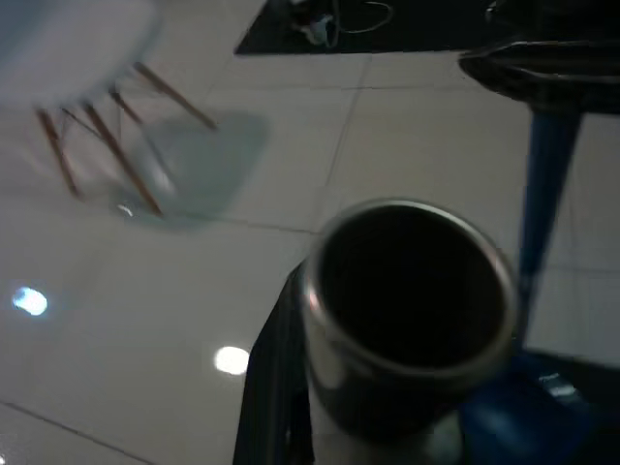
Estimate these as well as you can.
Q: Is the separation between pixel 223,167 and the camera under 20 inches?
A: no
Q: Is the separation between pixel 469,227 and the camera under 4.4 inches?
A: yes
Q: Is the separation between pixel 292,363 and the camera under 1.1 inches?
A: no
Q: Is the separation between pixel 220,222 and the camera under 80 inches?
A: yes
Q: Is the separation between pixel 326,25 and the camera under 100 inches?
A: yes
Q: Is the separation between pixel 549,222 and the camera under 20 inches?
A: yes
